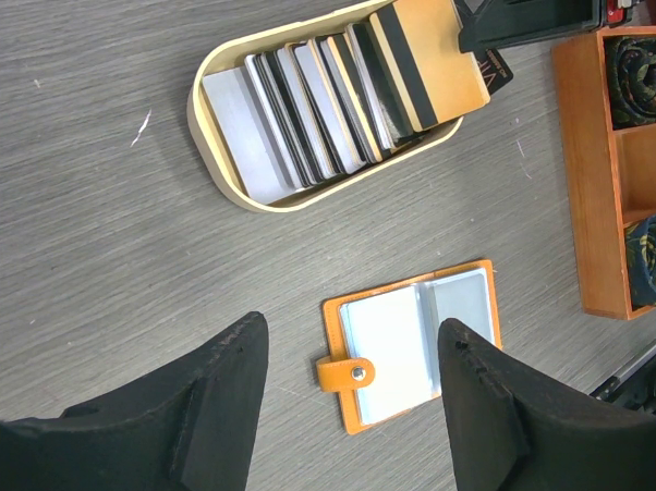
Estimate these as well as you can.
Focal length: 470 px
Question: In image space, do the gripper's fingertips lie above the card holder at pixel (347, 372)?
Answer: Yes.

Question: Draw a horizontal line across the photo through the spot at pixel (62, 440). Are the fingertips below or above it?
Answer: In the photo, the fingertips are above the spot at pixel (62, 440).

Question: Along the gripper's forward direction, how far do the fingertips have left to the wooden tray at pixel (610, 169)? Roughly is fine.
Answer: Close to 25 centimeters.

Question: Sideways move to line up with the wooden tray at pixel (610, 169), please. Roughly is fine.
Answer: About 22 centimeters to the right, I think.

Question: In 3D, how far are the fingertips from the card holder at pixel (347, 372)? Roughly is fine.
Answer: The gap is 19 centimeters.

